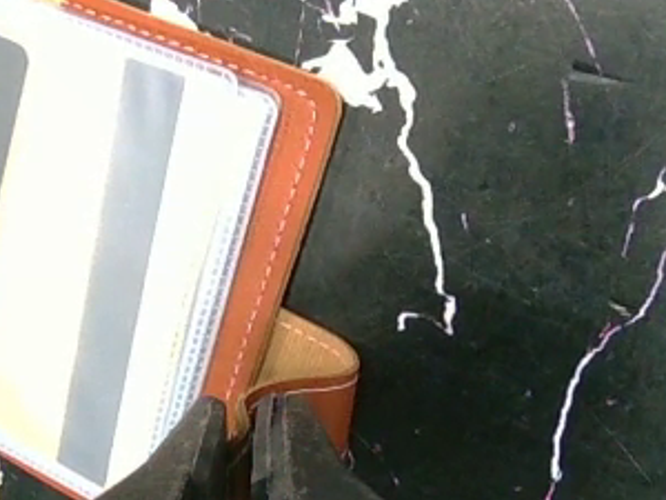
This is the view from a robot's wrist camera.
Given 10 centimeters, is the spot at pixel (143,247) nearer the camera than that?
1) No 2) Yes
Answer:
1
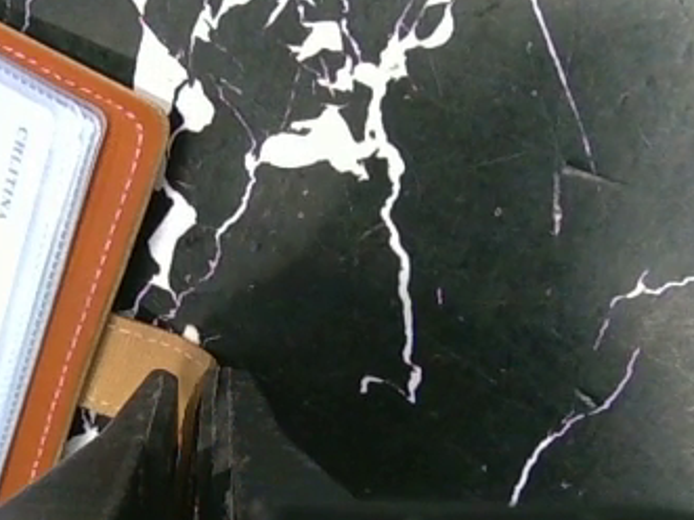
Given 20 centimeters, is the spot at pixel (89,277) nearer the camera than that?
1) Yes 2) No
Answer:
1
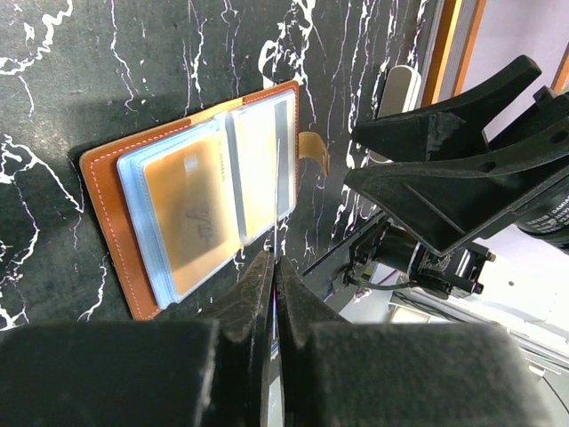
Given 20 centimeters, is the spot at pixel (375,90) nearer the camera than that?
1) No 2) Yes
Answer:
1
